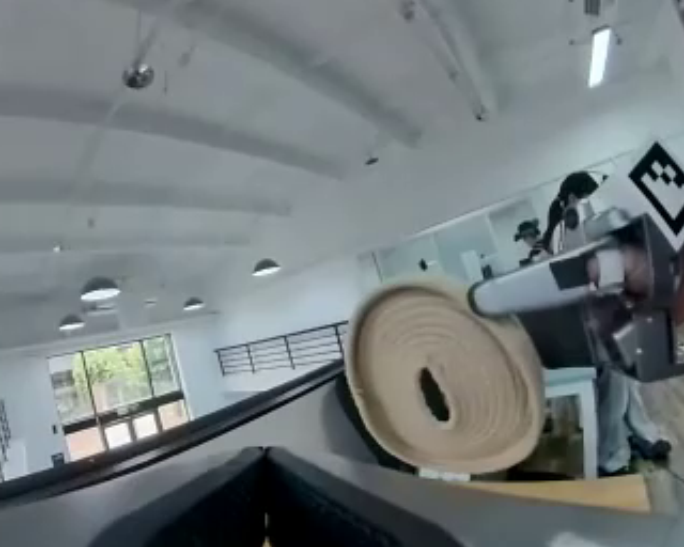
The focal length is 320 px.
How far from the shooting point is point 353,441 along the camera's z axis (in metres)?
1.071

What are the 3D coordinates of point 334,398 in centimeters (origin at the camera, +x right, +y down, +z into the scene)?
(-1.6, 42.2, 105.1)

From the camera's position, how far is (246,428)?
2.467 feet

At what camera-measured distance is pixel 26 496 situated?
0.312 metres

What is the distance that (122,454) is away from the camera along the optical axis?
502 mm

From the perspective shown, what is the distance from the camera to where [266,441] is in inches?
31.09

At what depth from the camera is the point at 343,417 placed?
1066mm

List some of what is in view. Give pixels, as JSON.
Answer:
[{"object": "lid", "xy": [447, 377]}]

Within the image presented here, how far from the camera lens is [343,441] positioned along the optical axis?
1.034m

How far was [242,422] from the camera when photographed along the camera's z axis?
0.745 metres
